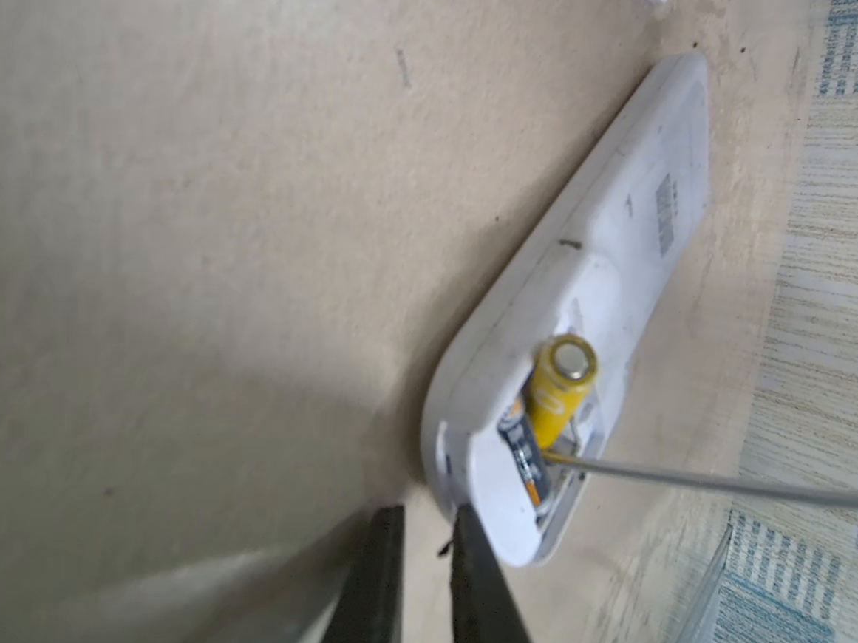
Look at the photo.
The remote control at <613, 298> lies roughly 2.6 in from the fingertips.
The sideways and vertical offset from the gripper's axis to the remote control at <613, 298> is 1.8 in right and 0.9 in up.
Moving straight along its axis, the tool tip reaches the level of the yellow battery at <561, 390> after 0.6 in.
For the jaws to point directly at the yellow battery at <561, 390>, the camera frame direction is up.
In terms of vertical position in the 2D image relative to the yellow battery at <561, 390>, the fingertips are further down.
